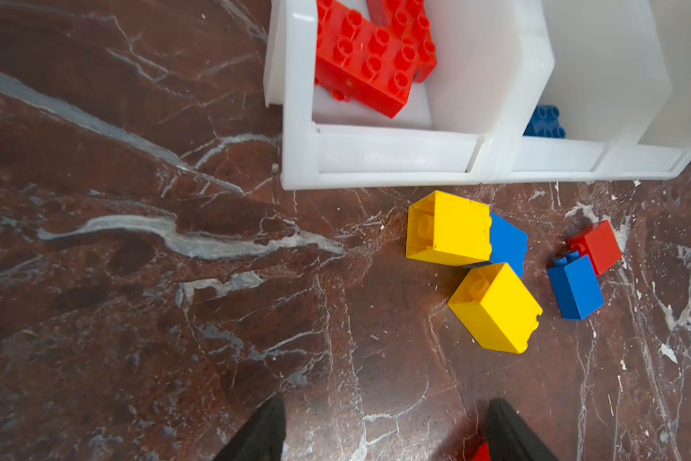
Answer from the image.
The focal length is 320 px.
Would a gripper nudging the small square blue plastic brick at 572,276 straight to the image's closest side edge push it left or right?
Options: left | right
right
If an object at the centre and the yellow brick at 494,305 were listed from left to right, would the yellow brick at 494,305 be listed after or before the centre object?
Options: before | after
after
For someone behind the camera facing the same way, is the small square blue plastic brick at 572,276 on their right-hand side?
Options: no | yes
yes
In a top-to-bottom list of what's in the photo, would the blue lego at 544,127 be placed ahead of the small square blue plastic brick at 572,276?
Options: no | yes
yes
